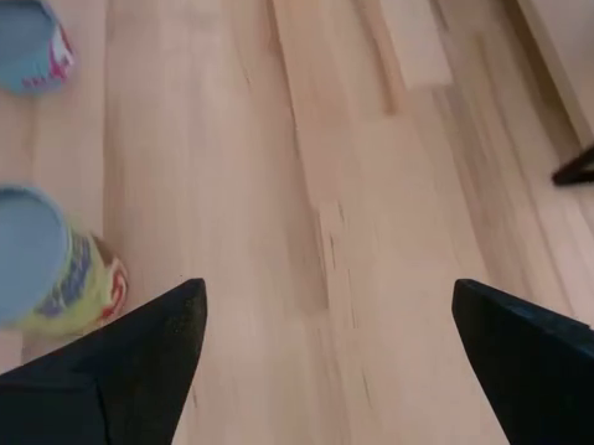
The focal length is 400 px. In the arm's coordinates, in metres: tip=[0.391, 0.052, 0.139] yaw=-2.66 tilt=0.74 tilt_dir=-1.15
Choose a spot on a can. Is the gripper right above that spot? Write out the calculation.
Can: at (13, 270)
Where the gripper would land: (304, 345)
Gap right in the picture ≈ -0.133 m
Gap up in the picture ≈ 0.022 m
Picture right, in the arm's axes = (cos(yaw), sin(yaw)) = (cos(-2.66), sin(-2.66)) = (-0.886, -0.463)
Picture up, in the arm's axes = (-sin(yaw), cos(yaw)) = (0.463, -0.886)
Move = gap right × picture right + gap up × picture up = -0.133 × (-0.886, -0.463) + 0.022 × (0.463, -0.886) = (0.128, 0.042) m
New position = tip + move = (0.391, 0.052) + (0.128, 0.042) = (0.519, 0.094) m
Distance to move = √(0.128² + 0.042²) = 0.135 m
Lined up (within 0.02 m)? 0.135 ≥ 0.02, so no
